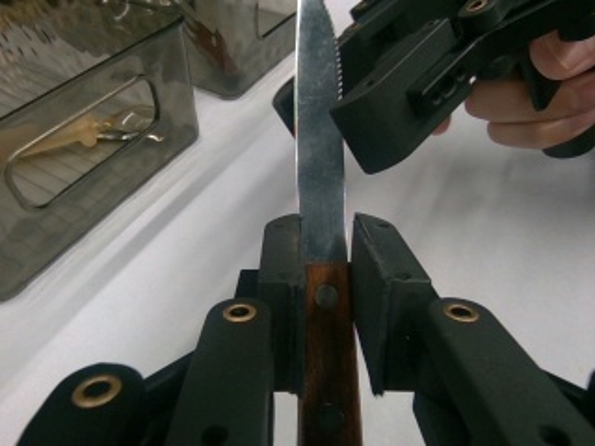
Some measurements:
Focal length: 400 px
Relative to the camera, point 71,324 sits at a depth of 17.5 cm.
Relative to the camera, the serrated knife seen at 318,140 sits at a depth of 10.3 cm.
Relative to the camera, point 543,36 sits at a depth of 11.5 cm.
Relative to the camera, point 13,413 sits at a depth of 15.0 cm.
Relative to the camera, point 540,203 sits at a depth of 24.0 cm.
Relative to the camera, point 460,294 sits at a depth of 19.6 cm.
